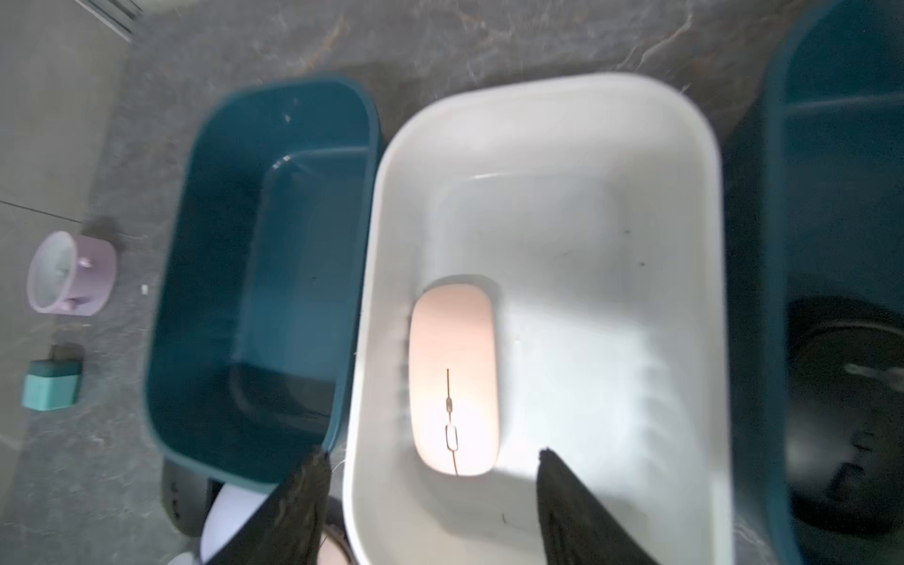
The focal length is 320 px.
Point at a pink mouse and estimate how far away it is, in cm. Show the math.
Position in the image: (455, 377)
Opposite edges: (409, 382), (497, 378)
Apparent size = √((497 - 409)² + (382 - 378)²) = 88 px
Real size ≈ 5.3 cm
Depth = focal length · real size / apparent size = 320 · 5.3 / 88 = 19.3 cm
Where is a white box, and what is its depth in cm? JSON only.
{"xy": [538, 88], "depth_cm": 15.2}
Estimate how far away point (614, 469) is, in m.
0.174
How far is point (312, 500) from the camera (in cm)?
8.1
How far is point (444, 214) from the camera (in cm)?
21.8
